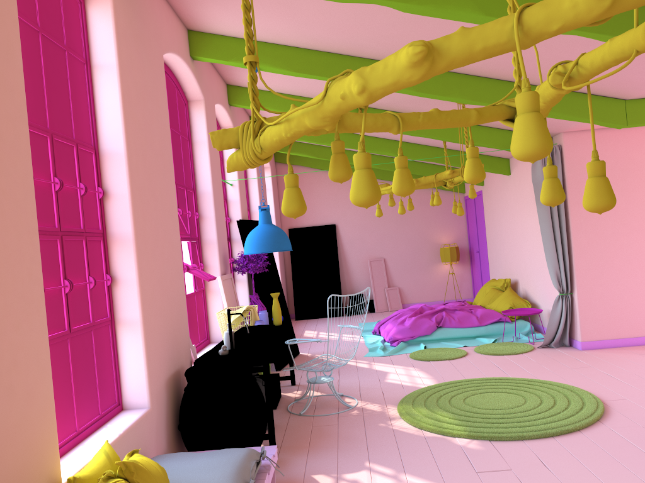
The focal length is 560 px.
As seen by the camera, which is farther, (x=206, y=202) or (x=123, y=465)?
(x=206, y=202)

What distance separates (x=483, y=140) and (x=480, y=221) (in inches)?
183

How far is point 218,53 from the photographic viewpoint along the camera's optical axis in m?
5.90

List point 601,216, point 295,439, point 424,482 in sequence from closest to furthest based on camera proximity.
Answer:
point 424,482 → point 295,439 → point 601,216

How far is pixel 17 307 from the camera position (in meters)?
2.40

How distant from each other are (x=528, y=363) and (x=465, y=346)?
1428 millimetres

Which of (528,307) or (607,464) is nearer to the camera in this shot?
(607,464)

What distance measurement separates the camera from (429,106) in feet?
24.0

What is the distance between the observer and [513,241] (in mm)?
10019

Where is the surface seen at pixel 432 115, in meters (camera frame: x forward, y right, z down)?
(2.47, 0.49, -0.59)

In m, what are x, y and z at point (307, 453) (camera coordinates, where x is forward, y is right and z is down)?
(4.65, -0.13, 1.72)

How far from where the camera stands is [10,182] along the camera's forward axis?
243 centimetres

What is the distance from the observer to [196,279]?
6104 millimetres

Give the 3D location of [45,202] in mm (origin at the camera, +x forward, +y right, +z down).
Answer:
(3123, -1551, -253)

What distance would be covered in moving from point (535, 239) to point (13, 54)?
7.95 m

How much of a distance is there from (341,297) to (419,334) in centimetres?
447

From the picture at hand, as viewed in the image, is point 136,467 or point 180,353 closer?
point 136,467

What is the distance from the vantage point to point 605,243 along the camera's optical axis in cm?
745

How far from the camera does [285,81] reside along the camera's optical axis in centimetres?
728

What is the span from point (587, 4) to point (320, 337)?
9.45 metres

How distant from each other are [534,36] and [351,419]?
15.1 ft

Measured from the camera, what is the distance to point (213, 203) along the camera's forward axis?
21.2 ft

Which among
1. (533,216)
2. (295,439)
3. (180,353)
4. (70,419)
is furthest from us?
(533,216)
